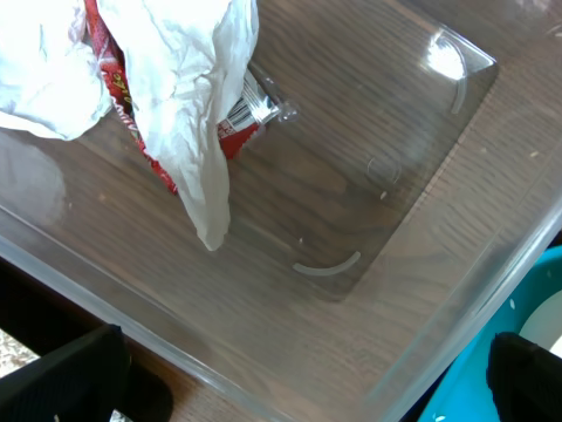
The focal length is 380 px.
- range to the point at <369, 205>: 208 millimetres
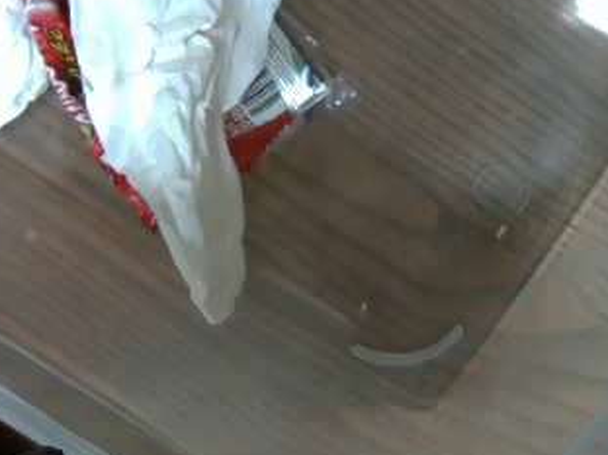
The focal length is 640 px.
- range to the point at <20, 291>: 236 millimetres
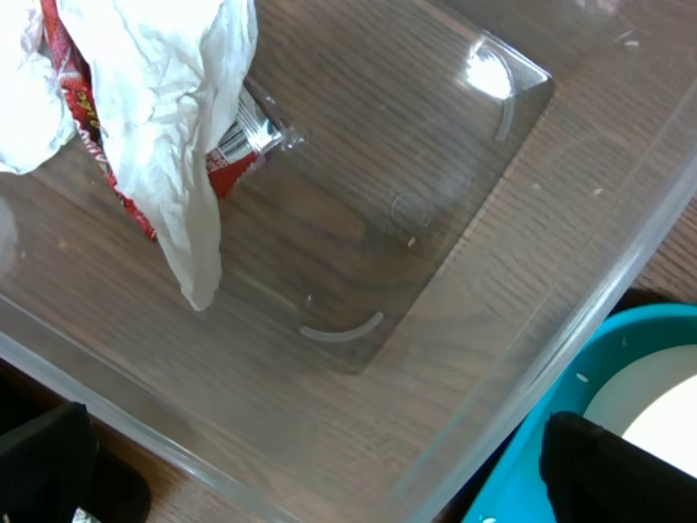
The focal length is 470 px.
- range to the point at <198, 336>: 222 millimetres
